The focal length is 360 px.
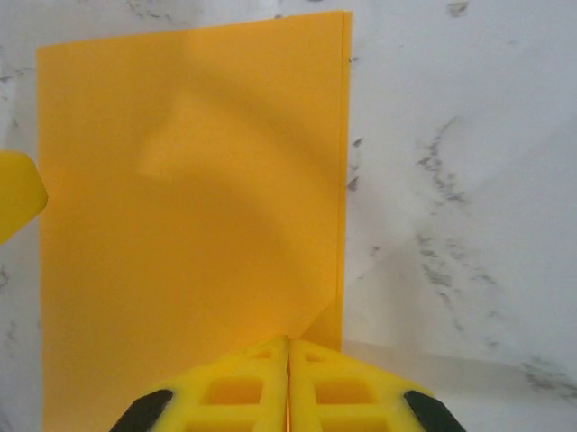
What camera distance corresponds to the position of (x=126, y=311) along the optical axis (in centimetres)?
10.9

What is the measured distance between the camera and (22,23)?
0.116m

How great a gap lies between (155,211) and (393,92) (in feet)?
0.236

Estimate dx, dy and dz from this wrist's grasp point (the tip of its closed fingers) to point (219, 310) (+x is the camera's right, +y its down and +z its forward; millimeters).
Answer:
(-20, -11, 6)

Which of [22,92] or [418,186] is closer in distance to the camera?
[418,186]

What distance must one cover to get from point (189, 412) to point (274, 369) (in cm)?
1.9

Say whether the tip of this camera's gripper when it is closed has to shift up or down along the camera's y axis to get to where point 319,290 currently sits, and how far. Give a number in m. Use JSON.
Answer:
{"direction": "up", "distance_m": 0.018}

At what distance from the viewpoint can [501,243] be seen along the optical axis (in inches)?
3.05

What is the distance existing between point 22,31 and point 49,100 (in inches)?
1.02

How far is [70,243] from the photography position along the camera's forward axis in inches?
4.47

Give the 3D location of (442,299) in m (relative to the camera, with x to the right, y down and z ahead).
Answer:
(0.036, 0.019, 0.082)

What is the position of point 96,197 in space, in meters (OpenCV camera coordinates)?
(-0.059, -0.007, 0.110)

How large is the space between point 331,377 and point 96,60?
0.363 feet

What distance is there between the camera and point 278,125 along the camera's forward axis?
0.091 m

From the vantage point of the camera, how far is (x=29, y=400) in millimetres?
126

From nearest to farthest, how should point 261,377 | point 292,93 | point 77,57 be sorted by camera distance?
point 261,377 < point 292,93 < point 77,57

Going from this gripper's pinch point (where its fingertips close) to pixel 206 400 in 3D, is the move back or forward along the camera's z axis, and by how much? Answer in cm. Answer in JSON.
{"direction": "back", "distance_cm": 2.7}

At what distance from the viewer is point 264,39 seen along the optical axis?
0.298 ft

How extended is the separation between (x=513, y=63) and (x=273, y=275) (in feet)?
0.240

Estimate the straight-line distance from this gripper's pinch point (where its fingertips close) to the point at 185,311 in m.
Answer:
0.033

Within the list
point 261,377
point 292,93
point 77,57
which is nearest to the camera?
point 261,377

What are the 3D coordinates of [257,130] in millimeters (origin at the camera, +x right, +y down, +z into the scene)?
(-8, -23, 93)

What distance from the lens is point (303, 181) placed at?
90 mm

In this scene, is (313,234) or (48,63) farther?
(48,63)

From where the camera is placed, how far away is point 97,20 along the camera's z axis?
10.7cm

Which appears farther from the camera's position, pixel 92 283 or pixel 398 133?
pixel 92 283

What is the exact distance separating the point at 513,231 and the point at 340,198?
0.127ft
